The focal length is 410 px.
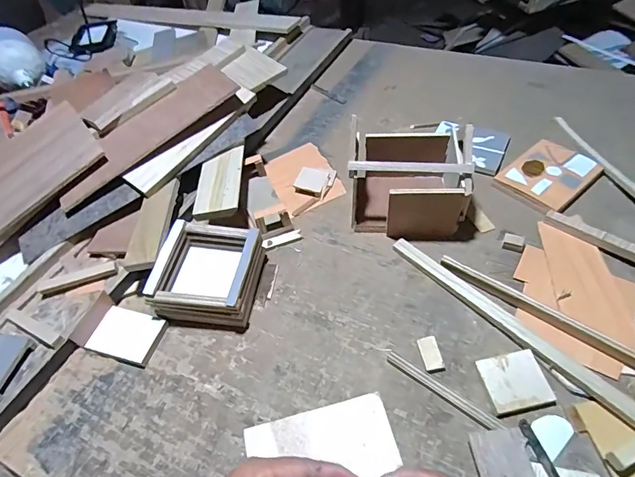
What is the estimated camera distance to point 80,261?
2.289 ft

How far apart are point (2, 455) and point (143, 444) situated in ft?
0.600

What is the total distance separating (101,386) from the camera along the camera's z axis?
0.575 m

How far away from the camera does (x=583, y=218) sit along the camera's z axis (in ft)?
2.278

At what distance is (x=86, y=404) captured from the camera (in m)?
0.561

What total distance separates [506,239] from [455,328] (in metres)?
0.186

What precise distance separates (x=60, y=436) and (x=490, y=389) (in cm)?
56.4

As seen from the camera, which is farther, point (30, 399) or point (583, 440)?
point (30, 399)

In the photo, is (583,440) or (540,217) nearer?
(583,440)

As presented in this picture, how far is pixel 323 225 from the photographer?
0.734 metres

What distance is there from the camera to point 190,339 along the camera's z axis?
2.002ft

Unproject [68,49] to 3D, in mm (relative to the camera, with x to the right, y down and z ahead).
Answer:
(-702, -534, 1148)

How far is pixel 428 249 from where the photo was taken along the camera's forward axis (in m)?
0.685

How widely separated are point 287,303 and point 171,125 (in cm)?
40.6

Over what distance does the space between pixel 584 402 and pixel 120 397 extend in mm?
605

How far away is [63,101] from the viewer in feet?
2.896

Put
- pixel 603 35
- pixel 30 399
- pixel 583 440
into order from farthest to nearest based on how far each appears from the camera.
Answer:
pixel 603 35 > pixel 30 399 > pixel 583 440

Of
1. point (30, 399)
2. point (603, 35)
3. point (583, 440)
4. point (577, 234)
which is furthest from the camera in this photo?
point (603, 35)

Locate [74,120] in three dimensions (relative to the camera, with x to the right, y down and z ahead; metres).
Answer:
(-0.489, -0.236, 0.818)

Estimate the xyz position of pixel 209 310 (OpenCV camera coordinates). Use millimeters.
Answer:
(-157, 105, 591)

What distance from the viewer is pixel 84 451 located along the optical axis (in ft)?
1.713

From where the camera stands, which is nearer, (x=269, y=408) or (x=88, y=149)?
(x=269, y=408)

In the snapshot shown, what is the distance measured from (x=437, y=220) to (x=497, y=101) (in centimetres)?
46.5
